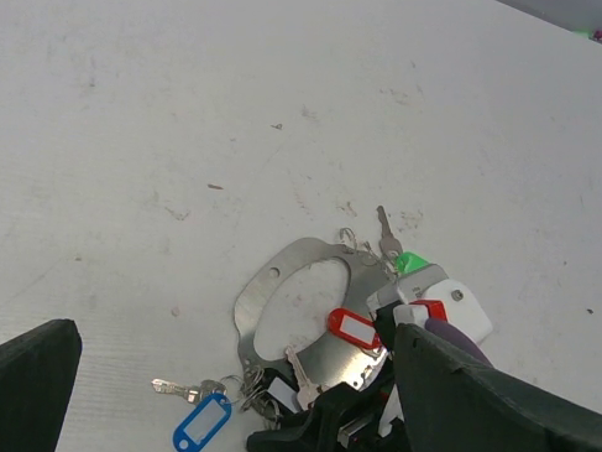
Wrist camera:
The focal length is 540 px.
**what's the forward distance to the blue tag at (195, 431) from the fingertips along the gripper's axis**
2.5in

**Work out how far the gripper fingertips are from the red tag at (349, 326).**
11.7in

**Relative to the gripper, how far over to the left or right is the blue tag at (195, 431)?**
1.3in to the left

